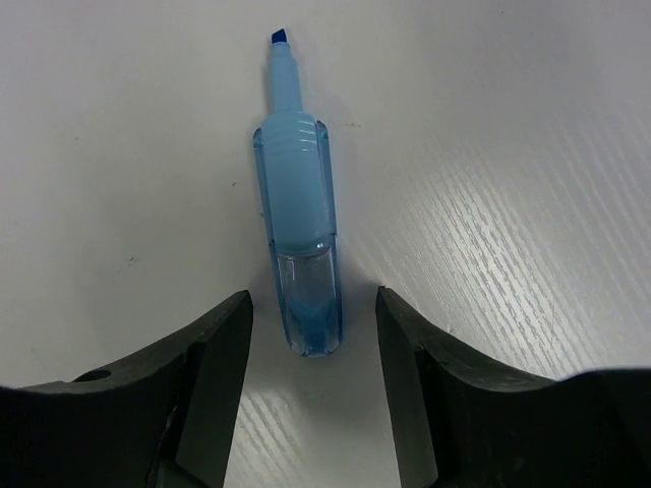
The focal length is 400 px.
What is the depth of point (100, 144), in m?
0.15
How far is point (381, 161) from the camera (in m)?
0.14
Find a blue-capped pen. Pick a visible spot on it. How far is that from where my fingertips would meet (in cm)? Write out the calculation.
Where the fingertips would meet: pixel (313, 299), depth ≈ 14.9 cm
Blue-capped pen: pixel (290, 142), depth ≈ 13.3 cm
Ahead = object depth - fingertip depth = 13.3 - 14.9 = -1.6 cm
Right of the fingertips ≈ -0.7 cm
Down from the fingertips ≈ -5.4 cm
Straight-line distance = √(ahead² + right² + down²) = √((-1.6)² + (-0.7)² + (-5.4)²) = 5.7 cm
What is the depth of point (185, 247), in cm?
15.0
